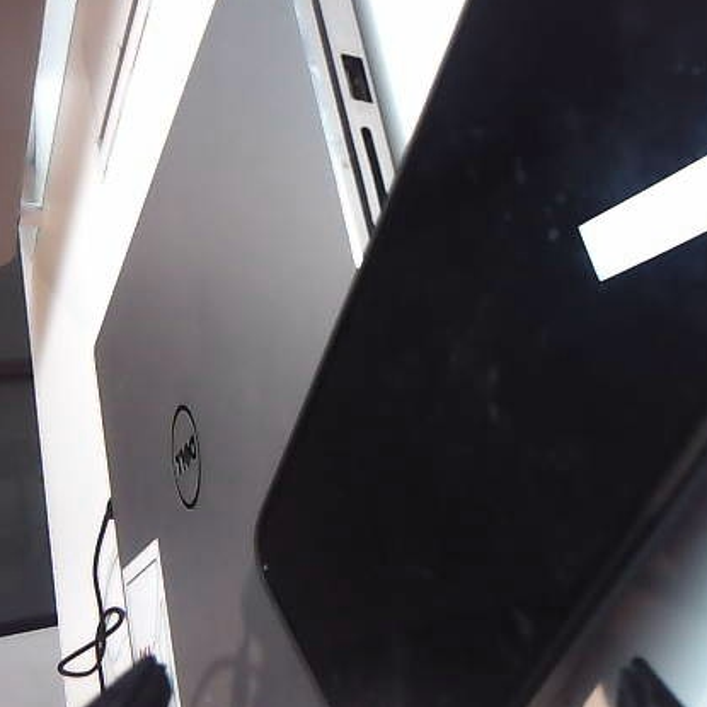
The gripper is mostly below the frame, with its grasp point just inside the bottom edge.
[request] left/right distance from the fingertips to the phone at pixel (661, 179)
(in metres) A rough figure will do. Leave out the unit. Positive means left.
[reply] -0.03
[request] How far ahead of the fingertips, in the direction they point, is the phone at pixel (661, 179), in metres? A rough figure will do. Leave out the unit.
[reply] 0.04
